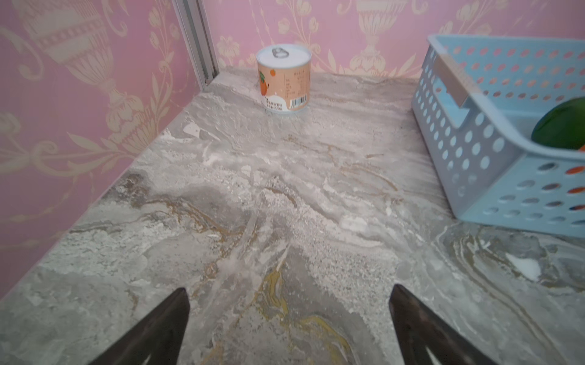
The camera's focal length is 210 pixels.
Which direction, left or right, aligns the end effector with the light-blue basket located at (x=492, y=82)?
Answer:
right
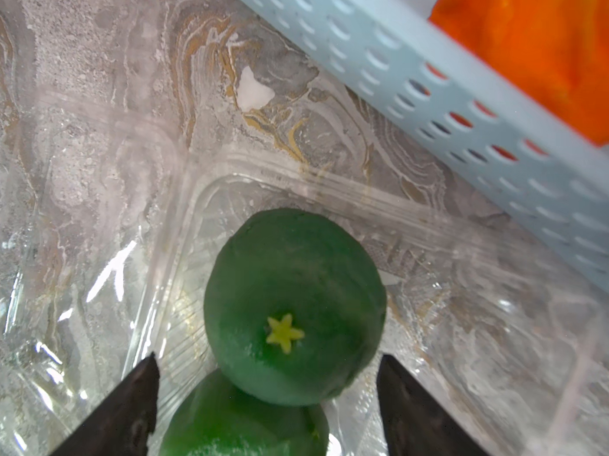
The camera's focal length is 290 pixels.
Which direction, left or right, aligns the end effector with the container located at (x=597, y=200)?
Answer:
right
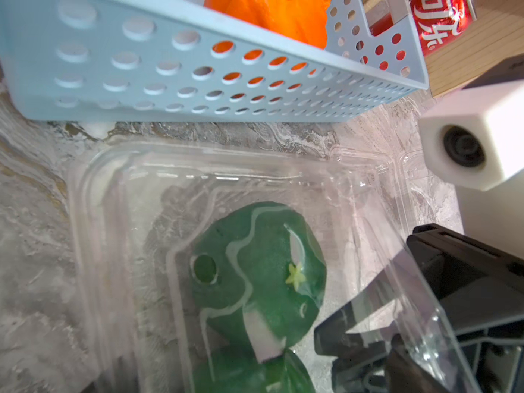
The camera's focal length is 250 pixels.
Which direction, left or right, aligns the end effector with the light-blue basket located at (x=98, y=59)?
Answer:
left
